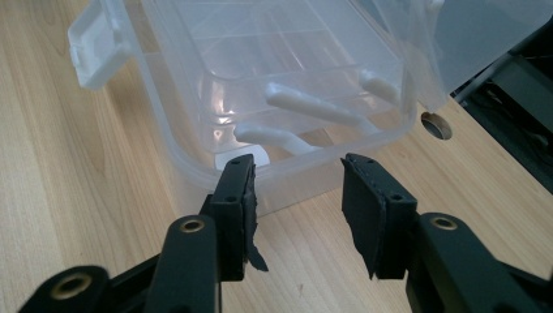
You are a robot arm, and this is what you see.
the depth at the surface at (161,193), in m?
Roughly 0.232 m from the viewpoint.
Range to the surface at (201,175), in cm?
13.9 cm, roughly.
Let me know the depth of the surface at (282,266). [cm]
22.8 cm, roughly.
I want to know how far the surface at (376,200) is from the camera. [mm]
76 mm.
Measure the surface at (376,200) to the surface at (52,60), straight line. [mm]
Just about 328 mm.
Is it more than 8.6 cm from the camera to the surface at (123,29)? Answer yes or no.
Yes.
